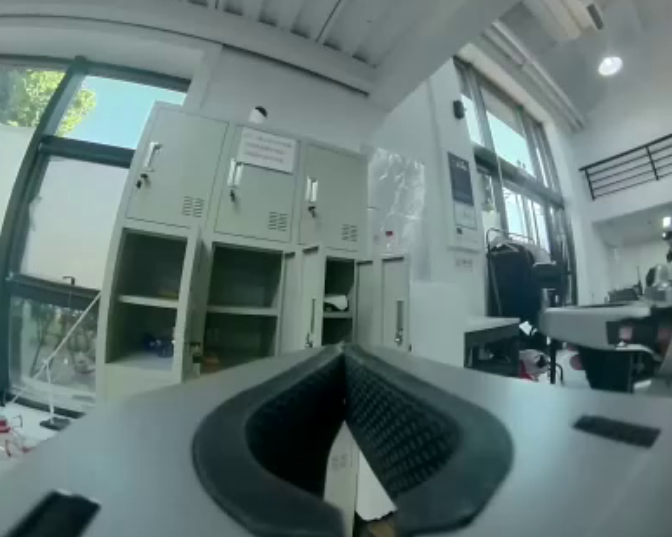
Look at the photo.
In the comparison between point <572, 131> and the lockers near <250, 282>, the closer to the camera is the lockers near <250, 282>.
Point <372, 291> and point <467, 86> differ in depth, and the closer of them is point <372, 291>.
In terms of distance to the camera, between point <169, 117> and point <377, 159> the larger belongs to point <377, 159>.
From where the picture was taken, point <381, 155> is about 1.24 meters away.
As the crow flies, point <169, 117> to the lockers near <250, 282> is 0.79 meters.
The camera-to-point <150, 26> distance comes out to 1.00 meters.
